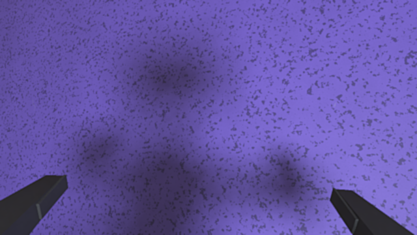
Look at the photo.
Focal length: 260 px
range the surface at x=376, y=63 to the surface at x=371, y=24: 29 mm
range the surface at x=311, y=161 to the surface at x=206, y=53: 120 mm
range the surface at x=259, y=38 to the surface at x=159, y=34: 96 mm
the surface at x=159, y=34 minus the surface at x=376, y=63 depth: 71 mm
